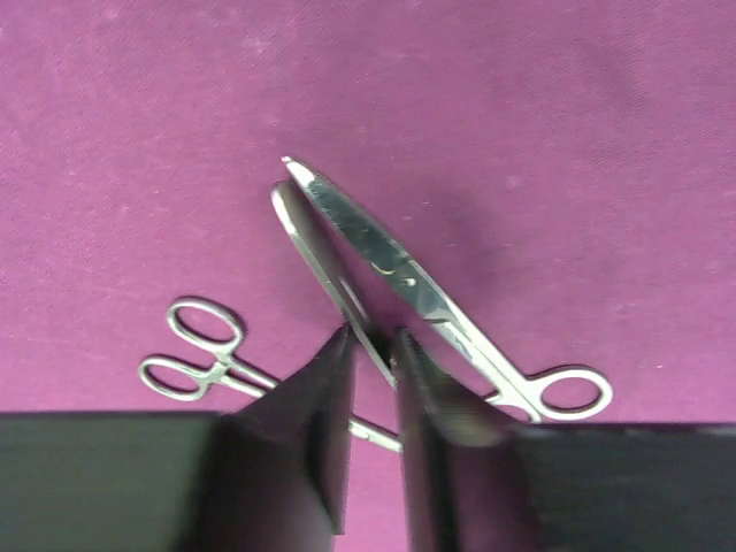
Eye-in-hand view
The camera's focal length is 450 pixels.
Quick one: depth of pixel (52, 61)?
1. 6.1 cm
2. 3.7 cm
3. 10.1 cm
3

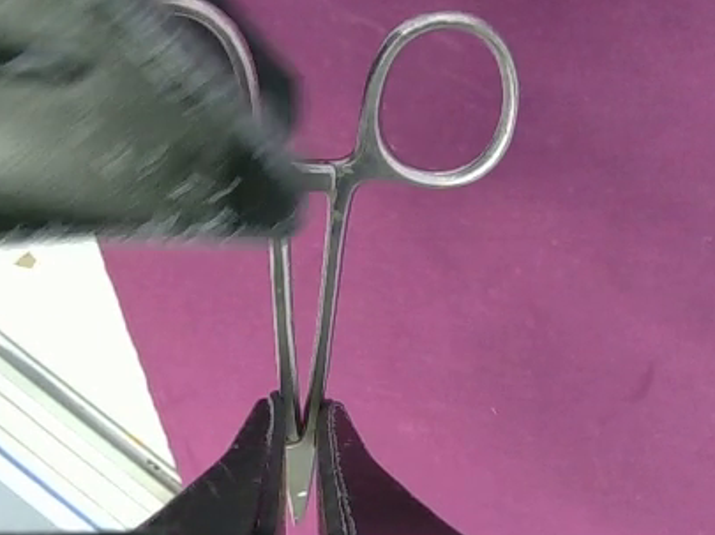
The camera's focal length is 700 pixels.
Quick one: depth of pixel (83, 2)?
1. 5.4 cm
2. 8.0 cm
2

